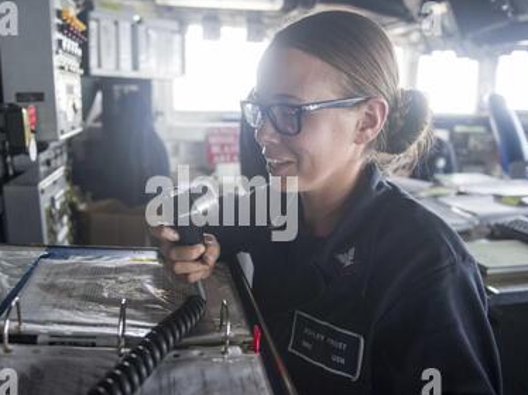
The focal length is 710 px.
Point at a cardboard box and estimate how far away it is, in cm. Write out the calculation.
Pixel: (113, 225)
Edges: (78, 220), (147, 229)
Size in pixels = √((147 - 78)² + (229 - 220)²) = 70 px
Real size ≈ 22.0 cm
Distance = focal length × real size / size in pixels = 710 × 22.0 / 70 = 223.1 cm
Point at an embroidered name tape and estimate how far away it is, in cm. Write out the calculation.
Pixel: (326, 346)
Edges: (292, 326), (360, 364)
Size in pixels = √((360 - 292)² + (364 - 326)²) = 78 px
Real size ≈ 9.5 cm
Distance = focal length × real size / size in pixels = 710 × 9.5 / 78 = 86.5 cm
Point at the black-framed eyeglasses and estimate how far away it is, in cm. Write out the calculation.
Pixel: (290, 113)
Edges: (244, 117), (369, 98)
Size in pixels = √((369 - 244)² + (117 - 98)²) = 126 px
Real size ≈ 16.1 cm
Distance = focal length × real size / size in pixels = 710 × 16.1 / 126 = 90.7 cm
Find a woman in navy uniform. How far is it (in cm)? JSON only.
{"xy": [356, 237], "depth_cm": 91.1}
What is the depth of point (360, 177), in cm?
98.2
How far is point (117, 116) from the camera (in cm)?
230.5
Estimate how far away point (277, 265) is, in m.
1.039
